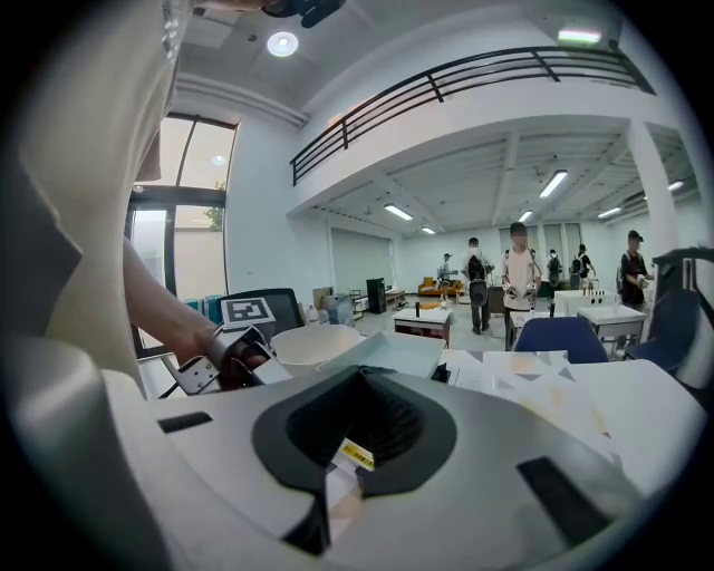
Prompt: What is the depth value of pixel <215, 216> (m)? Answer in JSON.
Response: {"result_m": 2.40}

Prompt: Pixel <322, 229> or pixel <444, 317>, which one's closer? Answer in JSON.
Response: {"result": "pixel <444, 317>"}

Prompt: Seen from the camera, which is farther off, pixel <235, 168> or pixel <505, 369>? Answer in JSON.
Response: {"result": "pixel <235, 168>"}

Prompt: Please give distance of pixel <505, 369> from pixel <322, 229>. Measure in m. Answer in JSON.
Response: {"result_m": 4.07}

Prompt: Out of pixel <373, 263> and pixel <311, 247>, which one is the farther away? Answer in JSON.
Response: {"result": "pixel <373, 263>"}

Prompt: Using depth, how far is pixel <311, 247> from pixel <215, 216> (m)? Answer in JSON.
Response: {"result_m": 2.04}

